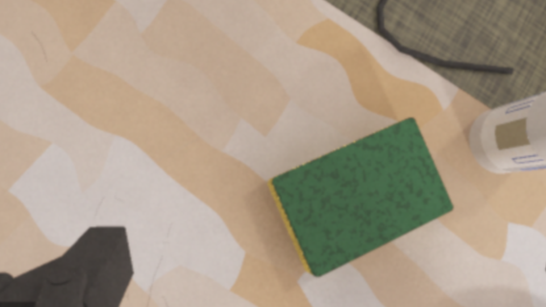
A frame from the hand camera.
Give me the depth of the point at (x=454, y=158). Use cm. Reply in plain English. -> About 35.0 cm from the camera.
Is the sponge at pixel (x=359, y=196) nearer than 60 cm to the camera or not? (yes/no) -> Yes.
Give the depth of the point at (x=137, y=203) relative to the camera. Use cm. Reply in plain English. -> The camera is 31.4 cm from the point at (x=137, y=203).
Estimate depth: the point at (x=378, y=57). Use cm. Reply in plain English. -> Roughly 34.9 cm from the viewpoint.
